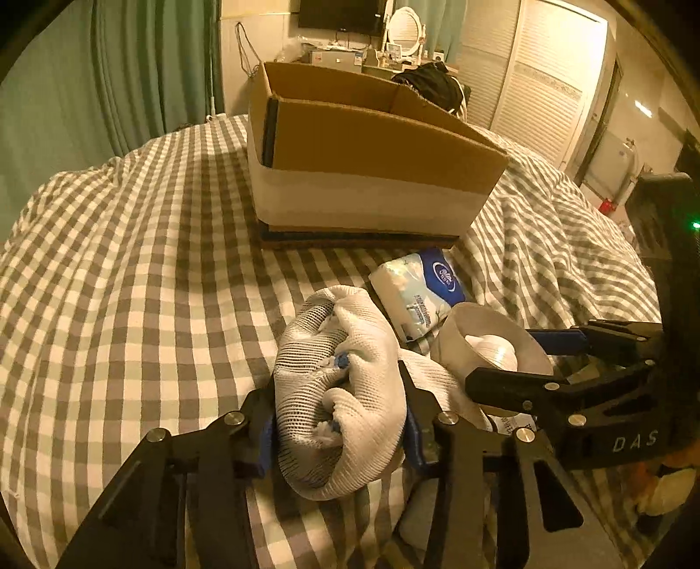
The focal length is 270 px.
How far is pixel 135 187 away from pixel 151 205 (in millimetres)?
62

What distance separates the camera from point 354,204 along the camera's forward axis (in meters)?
0.169

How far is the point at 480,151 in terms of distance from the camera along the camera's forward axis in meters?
0.150

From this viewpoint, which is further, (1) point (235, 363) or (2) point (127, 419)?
(1) point (235, 363)

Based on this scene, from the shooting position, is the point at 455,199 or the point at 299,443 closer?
the point at 299,443

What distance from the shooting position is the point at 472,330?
17.0 centimetres

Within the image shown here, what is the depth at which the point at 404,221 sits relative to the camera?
0.630ft

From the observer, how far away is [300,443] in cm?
7.7

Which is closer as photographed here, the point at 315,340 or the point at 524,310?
the point at 315,340

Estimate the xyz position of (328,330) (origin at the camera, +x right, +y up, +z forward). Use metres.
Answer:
(-0.005, -0.012, 0.103)

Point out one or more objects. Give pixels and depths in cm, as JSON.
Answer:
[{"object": "balled white knit glove", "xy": [339, 394], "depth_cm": 8.2}]

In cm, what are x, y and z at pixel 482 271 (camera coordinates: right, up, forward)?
(12.4, 2.6, 21.4)

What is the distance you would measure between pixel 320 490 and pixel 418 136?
0.182 m

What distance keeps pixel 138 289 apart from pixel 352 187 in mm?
150

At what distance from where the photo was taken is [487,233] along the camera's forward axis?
0.253 metres

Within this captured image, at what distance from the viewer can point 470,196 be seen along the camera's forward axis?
7.23 inches

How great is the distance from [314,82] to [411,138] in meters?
0.211

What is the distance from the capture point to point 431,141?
14.0 centimetres
